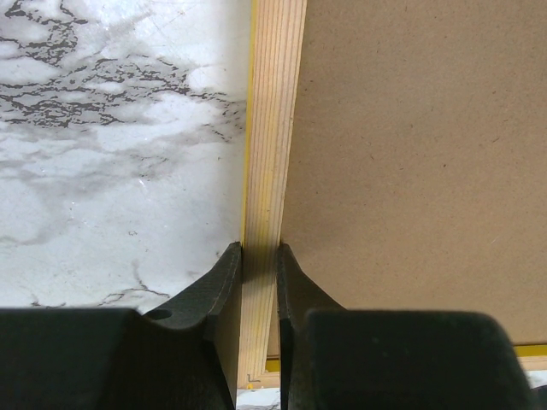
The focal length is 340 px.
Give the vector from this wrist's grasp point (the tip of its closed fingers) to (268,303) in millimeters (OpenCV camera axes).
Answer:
(3, 25, 7)

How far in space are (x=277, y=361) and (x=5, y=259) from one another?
141mm

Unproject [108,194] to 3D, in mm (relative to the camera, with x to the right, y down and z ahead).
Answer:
(-70, -6, 139)

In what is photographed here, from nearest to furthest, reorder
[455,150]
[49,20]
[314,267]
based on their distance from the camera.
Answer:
[49,20] < [455,150] < [314,267]

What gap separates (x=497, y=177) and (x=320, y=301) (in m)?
0.113

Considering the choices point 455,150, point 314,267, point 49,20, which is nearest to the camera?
point 49,20

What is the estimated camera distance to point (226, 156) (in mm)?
137

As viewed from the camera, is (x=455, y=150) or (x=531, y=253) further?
(x=531, y=253)

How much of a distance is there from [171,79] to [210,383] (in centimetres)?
10.0

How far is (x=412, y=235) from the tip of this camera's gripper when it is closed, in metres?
0.071

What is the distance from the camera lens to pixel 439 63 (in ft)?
0.389

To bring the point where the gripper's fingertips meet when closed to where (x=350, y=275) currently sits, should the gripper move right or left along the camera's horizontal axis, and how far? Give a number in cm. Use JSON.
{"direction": "right", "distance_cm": 4.3}

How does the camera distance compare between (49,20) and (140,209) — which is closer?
(49,20)

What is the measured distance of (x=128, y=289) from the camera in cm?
16.5

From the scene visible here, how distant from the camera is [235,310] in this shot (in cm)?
10.6

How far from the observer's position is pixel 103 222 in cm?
14.5

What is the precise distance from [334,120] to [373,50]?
26 mm

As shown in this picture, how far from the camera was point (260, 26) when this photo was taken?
0.102m

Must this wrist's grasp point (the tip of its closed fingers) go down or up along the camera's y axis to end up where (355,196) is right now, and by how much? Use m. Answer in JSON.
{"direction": "up", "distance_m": 0.024}

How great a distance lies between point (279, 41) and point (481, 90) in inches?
3.13

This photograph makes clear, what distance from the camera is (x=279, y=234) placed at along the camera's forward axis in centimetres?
13.9

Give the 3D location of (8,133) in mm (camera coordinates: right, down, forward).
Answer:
(-99, -28, 122)

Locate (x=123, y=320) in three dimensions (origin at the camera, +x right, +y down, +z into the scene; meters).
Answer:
(-0.017, 0.013, 0.037)

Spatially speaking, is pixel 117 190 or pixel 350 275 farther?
pixel 350 275

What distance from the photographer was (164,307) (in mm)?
79

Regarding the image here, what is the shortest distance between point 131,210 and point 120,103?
45mm

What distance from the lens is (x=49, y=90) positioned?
0.117 metres
